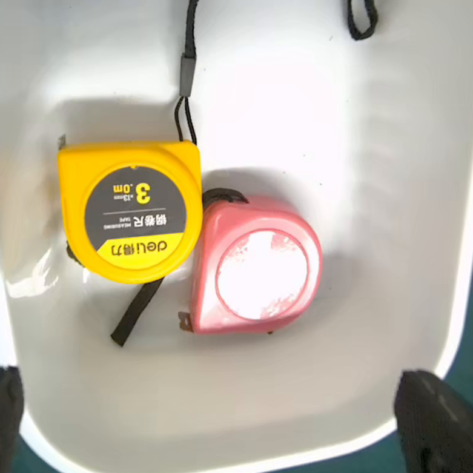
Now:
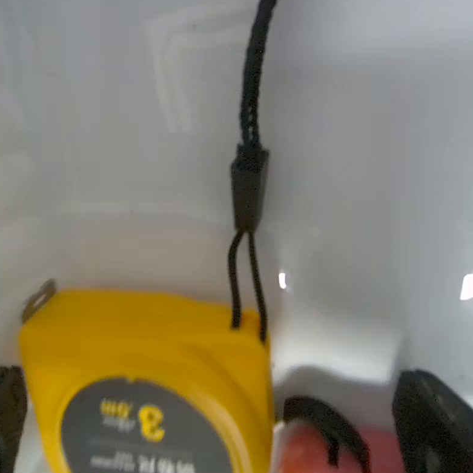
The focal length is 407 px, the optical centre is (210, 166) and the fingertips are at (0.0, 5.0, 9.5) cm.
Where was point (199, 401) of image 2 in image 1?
[171, 175]
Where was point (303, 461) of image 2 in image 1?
[217, 204]
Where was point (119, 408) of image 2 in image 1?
[123, 188]
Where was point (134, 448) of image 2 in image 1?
[130, 213]
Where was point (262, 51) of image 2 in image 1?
[197, 1]
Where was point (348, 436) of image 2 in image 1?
[236, 194]
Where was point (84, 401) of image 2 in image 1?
[102, 188]
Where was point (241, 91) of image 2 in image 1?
[186, 21]
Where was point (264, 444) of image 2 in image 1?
[199, 203]
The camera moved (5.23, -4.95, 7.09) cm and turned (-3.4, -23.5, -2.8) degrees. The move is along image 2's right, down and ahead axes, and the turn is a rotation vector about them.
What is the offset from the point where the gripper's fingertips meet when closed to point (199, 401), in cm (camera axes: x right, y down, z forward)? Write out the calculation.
In image 1: (171, 175)
Lens distortion: small
Without the rotation = (171, 175) rotated by (3.4, 23.5, 2.8) degrees = (343, 153)
Parallax in y = 153 - 401 = -248 px
Pixels from centre = 153 - 166 = -13 px
Depth = (focal length × move down - pixels from centre × move ahead) / parallax = (407 × (-4.95) - (-13) × 7.09) / (-248) = (-2014.65 - (-92.17)) / (-248) = -1922.48 / (-248) = 7.8 cm
Right of the camera ≈ -0.2 cm
Down from the camera ≈ 4.2 cm
Offset = (right, down, depth) - fingertips = (-0.2, 4.2, 7.8) - (0.0, 5.0, 9.5) = (-0.2, -0.8, -1.7) cm
Would the fingertips close on that exact spot? maybe
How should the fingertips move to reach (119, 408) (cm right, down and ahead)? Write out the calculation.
In image 1: (123, 188)
Lens distortion: small
Without the rotation = (123, 188) rotated by (3.4, 23.5, 2.8) degrees = (292, 163)
Parallax in y = 163 - 408 = -245 px
Pixels from centre = 163 - 166 = -3 px
Depth = (focal length × move down - pixels from centre × move ahead) / parallax = (407 × (-4.95) - (-3) × 7.09) / (-245) = (-2014.65 - (-21.27)) / (-245) = -1993.38 / (-245) = 8.1 cm
Right of the camera ≈ -1.8 cm
Down from the camera ≈ 4.5 cm
Offset = (right, down, depth) - fingertips = (-1.8, 4.5, 8.1) - (0.0, 5.0, 9.5) = (-1.8, -0.5, -1.4) cm
Would the fingertips close on that exact spot? maybe
